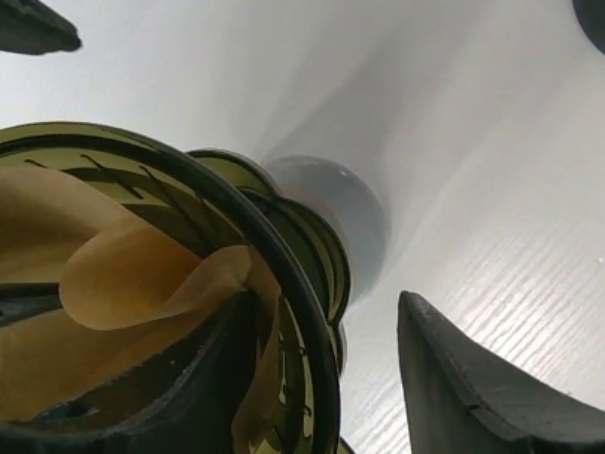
**Question:** How much farther away does the surface at (519, 27) sit than the surface at (145, 408)?
[A] 199mm
[B] 320mm
**Answer:** [A] 199mm

**Question:** How much farther away does the surface at (361, 389) sit than the surface at (465, 360)?
[A] 221mm
[B] 123mm
**Answer:** [A] 221mm

**Question:** How much farther away does the surface at (496, 247) sit than the surface at (128, 265)?
[A] 166mm
[B] 24mm
[C] 45mm
[D] 87mm
**Answer:** [A] 166mm

**Question:** Report the depth value at the surface at (417, 162).
[A] 137mm
[B] 639mm
[C] 296mm
**Answer:** [C] 296mm

**Question:** In the actual world, the surface at (519, 27) is how far from the surface at (145, 408)?
[A] 547mm
[B] 380mm
[C] 265mm
**Answer:** [C] 265mm

**Question:** What is the distance between the surface at (496, 247) and the surface at (128, 265), measured point to point?
[A] 52mm
[B] 105mm
[C] 214mm
[D] 437mm
**Answer:** [C] 214mm

